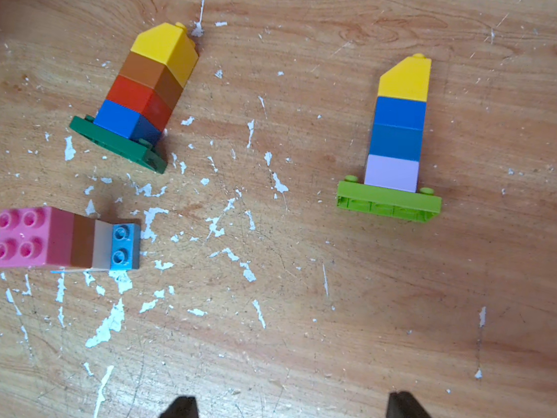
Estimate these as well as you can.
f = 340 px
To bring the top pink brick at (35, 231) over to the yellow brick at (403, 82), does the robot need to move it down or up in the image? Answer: Up
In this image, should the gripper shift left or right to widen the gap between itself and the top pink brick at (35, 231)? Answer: Right
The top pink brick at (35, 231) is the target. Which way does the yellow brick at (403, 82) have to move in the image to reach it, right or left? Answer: Left
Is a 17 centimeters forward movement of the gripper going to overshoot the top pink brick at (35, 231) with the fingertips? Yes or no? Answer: Yes
